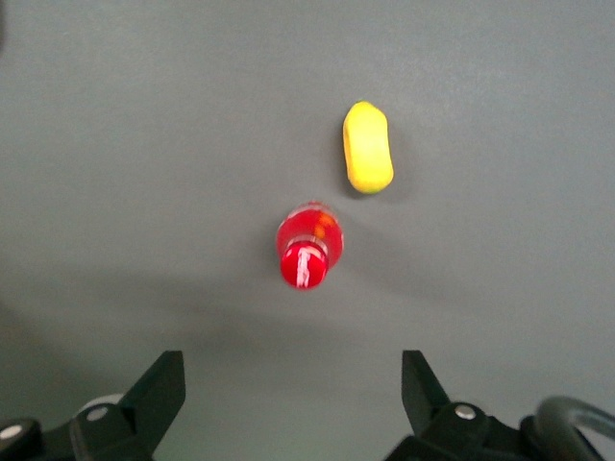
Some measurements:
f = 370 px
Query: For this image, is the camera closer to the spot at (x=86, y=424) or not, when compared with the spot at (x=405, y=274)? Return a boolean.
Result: True
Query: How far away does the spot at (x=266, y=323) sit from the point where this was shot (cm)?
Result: About 40.4 cm.
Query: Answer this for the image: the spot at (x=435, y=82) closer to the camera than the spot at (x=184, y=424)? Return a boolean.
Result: True
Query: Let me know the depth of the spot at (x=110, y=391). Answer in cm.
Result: About 42.0 cm.
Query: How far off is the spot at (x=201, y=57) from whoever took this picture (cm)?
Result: About 36.3 cm.
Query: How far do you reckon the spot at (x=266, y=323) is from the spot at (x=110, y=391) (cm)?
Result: About 20.0 cm.
